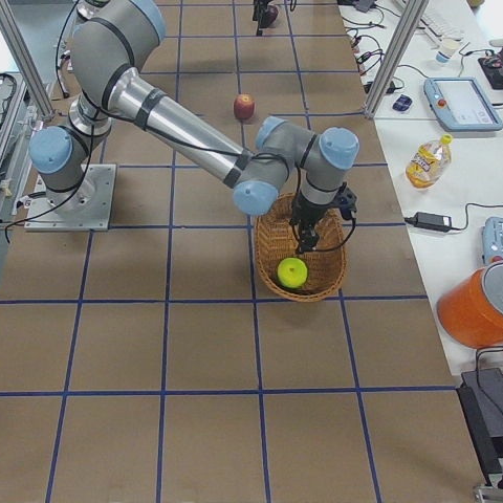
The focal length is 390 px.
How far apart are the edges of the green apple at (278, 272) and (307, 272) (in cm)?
7.8
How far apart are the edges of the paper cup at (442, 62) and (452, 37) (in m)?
0.12
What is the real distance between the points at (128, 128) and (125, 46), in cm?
69.1
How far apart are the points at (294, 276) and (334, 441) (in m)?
0.40
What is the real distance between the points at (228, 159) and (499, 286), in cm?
75.1
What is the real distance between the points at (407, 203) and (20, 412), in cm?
130.4
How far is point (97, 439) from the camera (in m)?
0.90
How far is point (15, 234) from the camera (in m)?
1.18
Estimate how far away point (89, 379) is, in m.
0.96
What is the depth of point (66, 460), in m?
0.88
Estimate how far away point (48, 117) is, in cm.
138.8
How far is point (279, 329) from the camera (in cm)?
102.3
